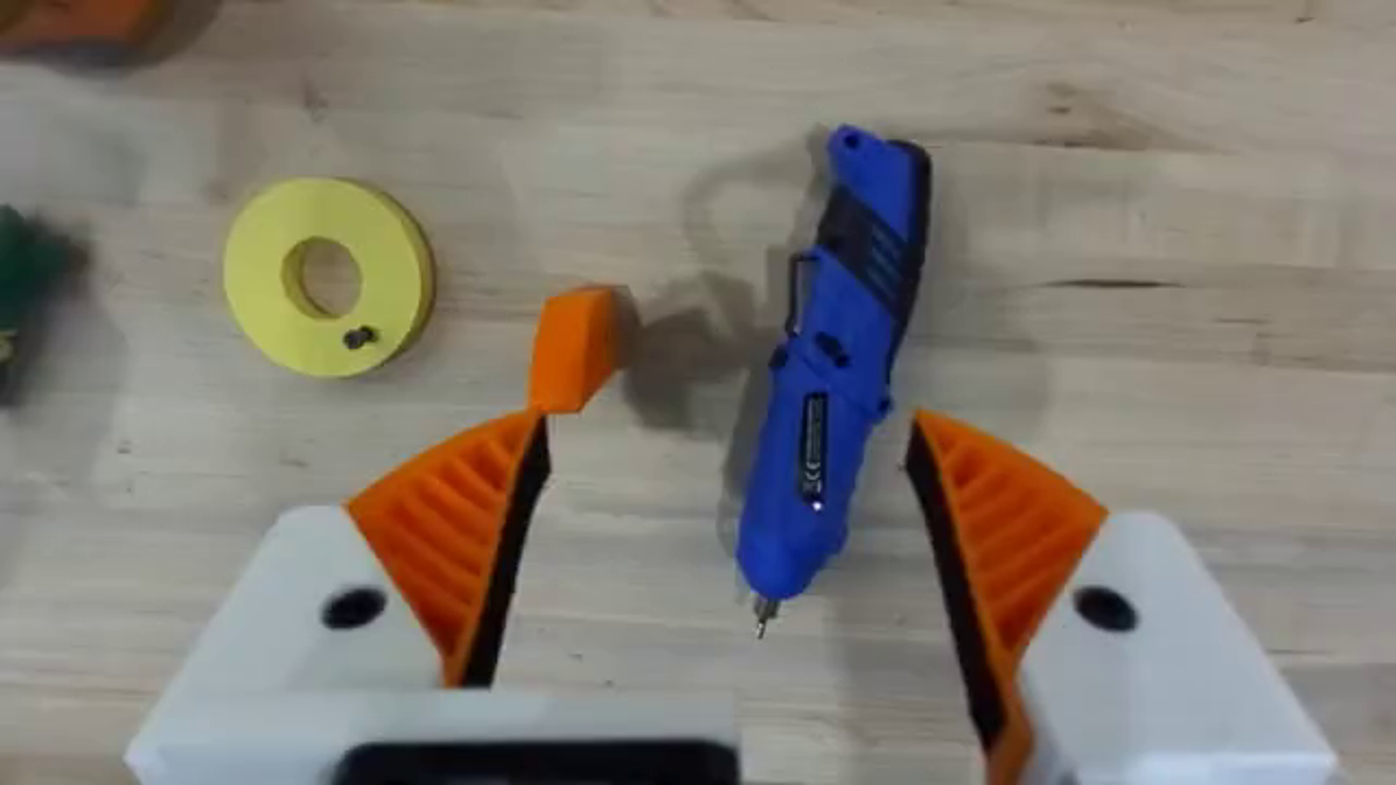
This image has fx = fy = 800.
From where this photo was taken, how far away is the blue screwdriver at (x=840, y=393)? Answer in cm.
33.2 centimetres from the camera.
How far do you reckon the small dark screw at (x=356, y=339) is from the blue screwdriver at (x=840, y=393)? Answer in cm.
It comes to 21.4 centimetres.
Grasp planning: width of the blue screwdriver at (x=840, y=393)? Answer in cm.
5.1 centimetres, roughly.
